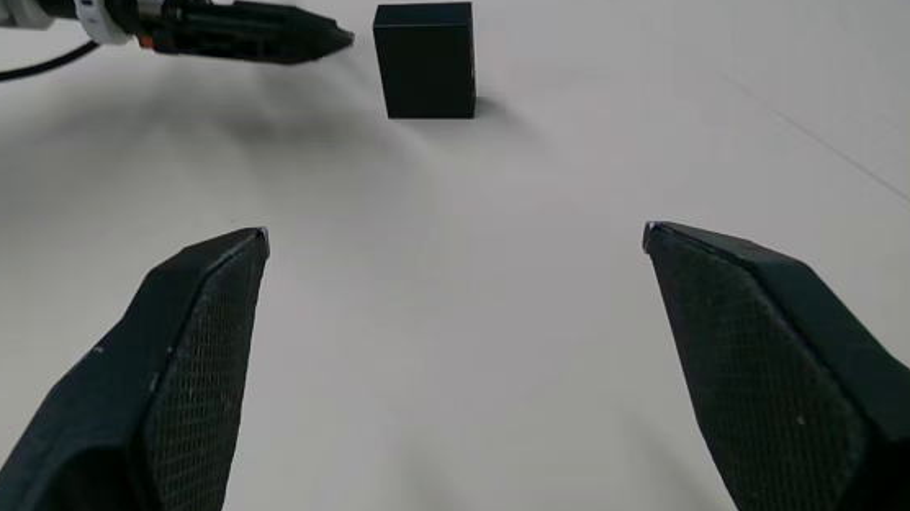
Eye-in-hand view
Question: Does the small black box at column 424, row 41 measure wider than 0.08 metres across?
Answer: Nope.

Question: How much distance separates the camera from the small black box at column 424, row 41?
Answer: The depth is 11.6 inches.

